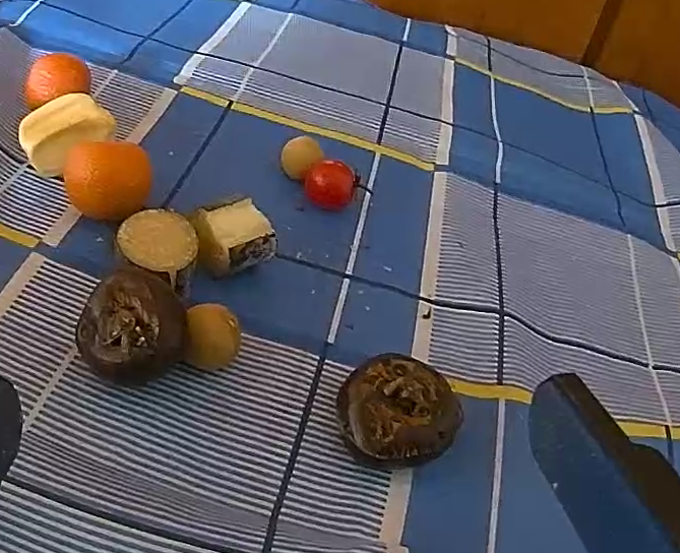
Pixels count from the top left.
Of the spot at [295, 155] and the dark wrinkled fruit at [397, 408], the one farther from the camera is the spot at [295, 155].
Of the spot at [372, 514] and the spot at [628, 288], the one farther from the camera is the spot at [628, 288].
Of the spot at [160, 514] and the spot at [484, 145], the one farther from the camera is the spot at [484, 145].
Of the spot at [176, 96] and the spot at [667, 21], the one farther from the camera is the spot at [667, 21].
